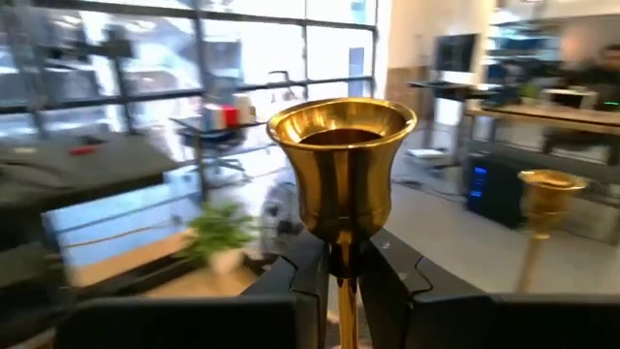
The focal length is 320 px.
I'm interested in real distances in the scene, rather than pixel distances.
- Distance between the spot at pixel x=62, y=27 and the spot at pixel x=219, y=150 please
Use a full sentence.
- The Euclidean distance from the spot at pixel x=62, y=27 to the spot at pixel x=219, y=150 measures 170cm.
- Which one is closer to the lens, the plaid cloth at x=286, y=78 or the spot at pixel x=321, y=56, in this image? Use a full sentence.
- I'd need a view that shows the plaid cloth, and this one doesn't.
